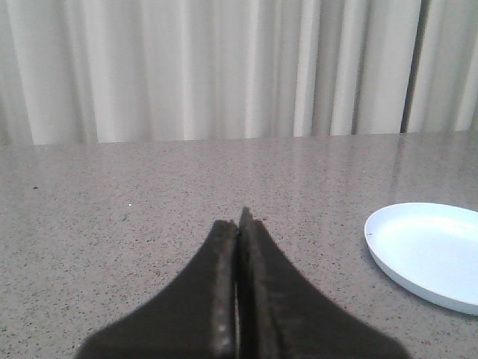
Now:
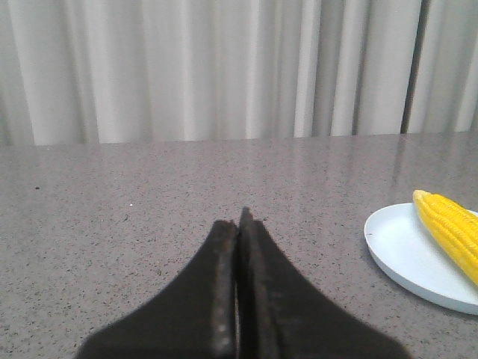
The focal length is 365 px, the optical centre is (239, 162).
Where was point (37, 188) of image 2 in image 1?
[35, 187]
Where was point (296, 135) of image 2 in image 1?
[295, 135]
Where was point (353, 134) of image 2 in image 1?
[353, 134]
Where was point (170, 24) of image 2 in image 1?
[169, 23]
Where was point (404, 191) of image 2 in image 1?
[404, 190]
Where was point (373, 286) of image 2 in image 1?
[373, 286]
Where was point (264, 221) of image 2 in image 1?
[264, 220]
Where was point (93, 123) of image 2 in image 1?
[92, 123]
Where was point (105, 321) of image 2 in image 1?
[104, 322]
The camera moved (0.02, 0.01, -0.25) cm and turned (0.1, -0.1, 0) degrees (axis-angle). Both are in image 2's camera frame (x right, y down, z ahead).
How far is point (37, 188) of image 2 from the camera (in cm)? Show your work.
Match in image 1: (35, 187)
Lens distortion: small
Corrected for the turn = (35, 187) rotated by (-0.1, 0.1, 0) degrees = (36, 188)
Shift in x = 36 - 37 = -1 px, too small to triangulate
Estimated depth ~ 56.4 cm
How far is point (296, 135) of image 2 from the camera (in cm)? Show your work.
Match in image 1: (295, 135)
Lens distortion: small
Corrected for the turn = (295, 135) rotated by (-0.1, 0.1, 0) degrees = (296, 136)
Shift in y = 136 - 135 = 1 px, too small to triangulate
Estimated depth ~ 80.8 cm
